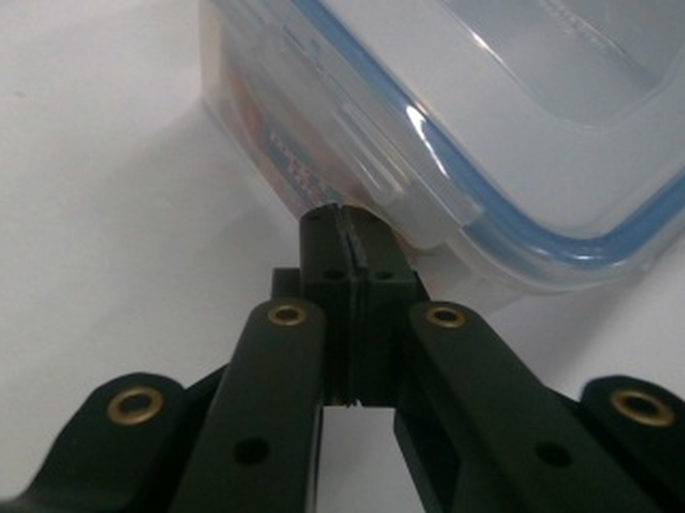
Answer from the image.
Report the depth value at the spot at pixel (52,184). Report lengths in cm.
12.7cm

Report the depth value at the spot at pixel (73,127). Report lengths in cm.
13.7cm

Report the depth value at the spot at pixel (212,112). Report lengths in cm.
15.2cm

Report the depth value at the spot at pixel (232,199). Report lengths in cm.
14.1cm

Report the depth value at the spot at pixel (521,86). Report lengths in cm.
20.3cm

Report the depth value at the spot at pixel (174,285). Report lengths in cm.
12.4cm

